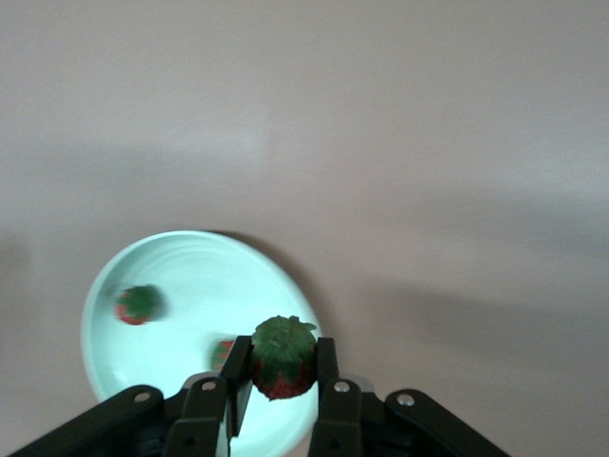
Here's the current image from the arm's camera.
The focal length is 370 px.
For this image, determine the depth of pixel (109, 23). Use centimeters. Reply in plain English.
Depth: 28.3cm.
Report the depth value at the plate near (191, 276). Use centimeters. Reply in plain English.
Somewhere near 29.6cm.
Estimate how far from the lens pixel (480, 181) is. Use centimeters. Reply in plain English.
That's 25.2cm.
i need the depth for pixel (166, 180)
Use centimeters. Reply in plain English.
Pixel (166, 180) sits about 29.4cm away.
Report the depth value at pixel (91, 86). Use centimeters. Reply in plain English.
Around 29.4cm.
